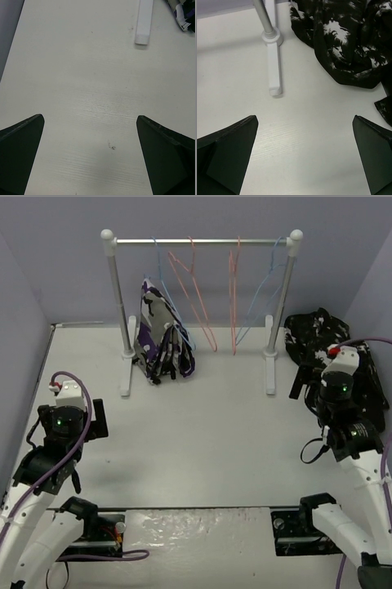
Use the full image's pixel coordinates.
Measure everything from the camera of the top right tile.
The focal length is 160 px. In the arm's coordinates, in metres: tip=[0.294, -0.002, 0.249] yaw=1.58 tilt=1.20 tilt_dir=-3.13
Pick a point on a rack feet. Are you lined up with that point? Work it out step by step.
Rack feet: pixel (274, 69)
Where the gripper would land if it went straight down: (307, 140)
Error right in the image ≈ -0.085 m
Error up in the image ≈ 0.184 m
Image right, in the arm's axes = (cos(yaw), sin(yaw)) = (cos(1.58), sin(1.58)) = (-0.009, 1.000)
Image up, in the arm's axes = (-sin(yaw), cos(yaw)) = (-1.000, -0.009)
Move = error right · image right + error up · image up = -0.085 · (-0.009, 1.000) + 0.184 · (-1.000, -0.009) = (-0.183, -0.087) m
Target = tip + move = (0.294, -0.002) + (-0.183, -0.087) = (0.111, -0.089) m
Distance to move = √((-0.183)² + (-0.087)²) = 0.203 m
Lined up (within 0.02 m)? 0.203 ≥ 0.02, so no
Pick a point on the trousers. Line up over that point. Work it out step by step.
Trousers: pixel (358, 44)
Where the gripper would land if it went straight down: (307, 140)
Error right in the image ≈ 0.140 m
Error up in the image ≈ 0.245 m
Image right, in the arm's axes = (cos(yaw), sin(yaw)) = (cos(1.58), sin(1.58)) = (-0.009, 1.000)
Image up, in the arm's axes = (-sin(yaw), cos(yaw)) = (-1.000, -0.009)
Move = error right · image right + error up · image up = 0.140 · (-0.009, 1.000) + 0.245 · (-1.000, -0.009) = (-0.246, 0.138) m
Target = tip + move = (0.294, -0.002) + (-0.246, 0.138) = (0.048, 0.136) m
Distance to move = √((-0.246)² + 0.138²) = 0.282 m
Lined up to begin with (within 0.02 m)? 0.282 ≥ 0.02, so no
